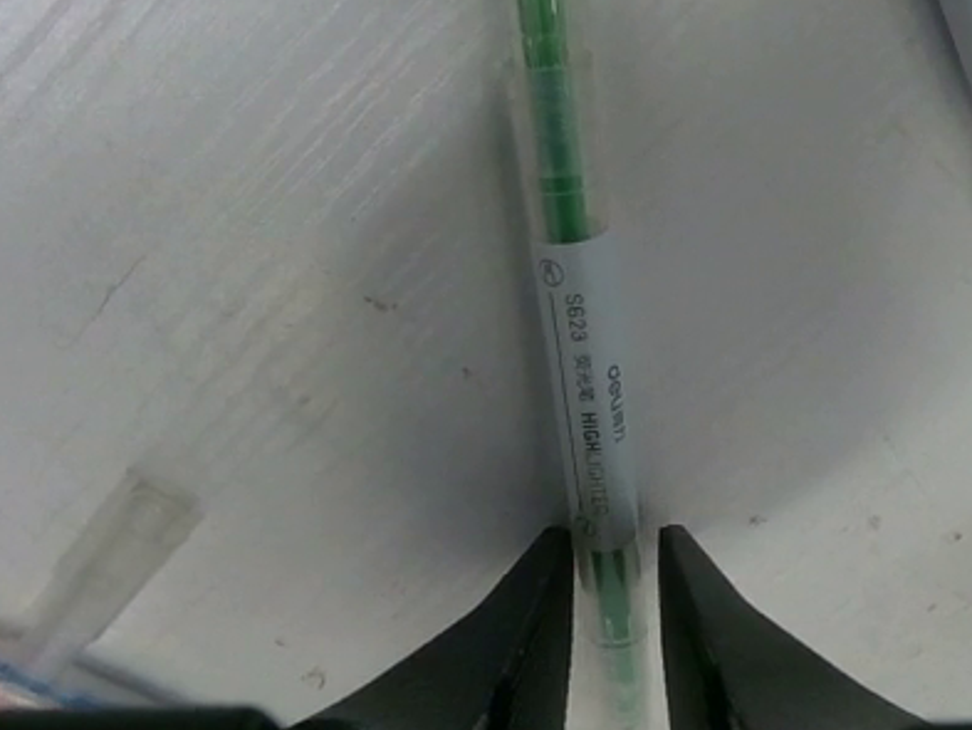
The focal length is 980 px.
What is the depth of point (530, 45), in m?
0.109
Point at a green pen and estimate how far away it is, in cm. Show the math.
Position in the image: (577, 261)
Opposite edges: (536, 282), (617, 271)
Size in the image = sqrt((617 - 536)^2 + (282 - 271)^2) = 82 px
Actual size: about 1.0 cm
Depth = focal length * actual size / size in the image = 980 * 1.0 / 82 = 12.0 cm
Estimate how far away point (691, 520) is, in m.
0.152
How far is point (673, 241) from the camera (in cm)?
12.7
